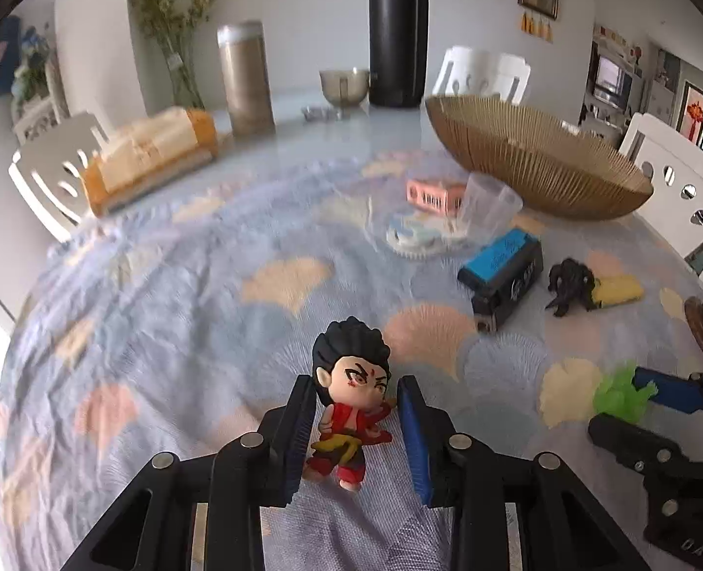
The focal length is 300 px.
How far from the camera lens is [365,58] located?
0.81 meters

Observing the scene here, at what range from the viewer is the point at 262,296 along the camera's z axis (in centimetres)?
17.9

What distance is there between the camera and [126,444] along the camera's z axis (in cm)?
10.7

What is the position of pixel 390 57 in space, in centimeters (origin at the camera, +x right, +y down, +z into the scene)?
(7.3, -44.4, 45.9)

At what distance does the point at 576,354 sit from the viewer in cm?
14.0

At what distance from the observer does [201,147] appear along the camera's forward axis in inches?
13.18

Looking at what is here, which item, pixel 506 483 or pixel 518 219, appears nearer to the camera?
pixel 506 483

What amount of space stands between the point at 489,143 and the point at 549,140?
229mm

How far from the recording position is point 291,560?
0.258 ft

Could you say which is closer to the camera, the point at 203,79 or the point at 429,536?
the point at 429,536

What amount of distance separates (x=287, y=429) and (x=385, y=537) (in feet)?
0.21

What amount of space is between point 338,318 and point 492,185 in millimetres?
142

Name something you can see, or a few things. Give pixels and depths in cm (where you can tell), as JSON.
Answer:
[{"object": "green toy", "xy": [620, 395]}, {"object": "pink box", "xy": [435, 194], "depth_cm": 21.1}]

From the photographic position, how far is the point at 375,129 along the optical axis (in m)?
0.42

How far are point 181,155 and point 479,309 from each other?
382 millimetres

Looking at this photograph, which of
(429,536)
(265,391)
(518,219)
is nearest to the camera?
(429,536)

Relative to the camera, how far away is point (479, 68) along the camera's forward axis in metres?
0.65

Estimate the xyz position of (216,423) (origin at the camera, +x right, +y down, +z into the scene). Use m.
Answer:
(-0.064, 0.064, 0.121)
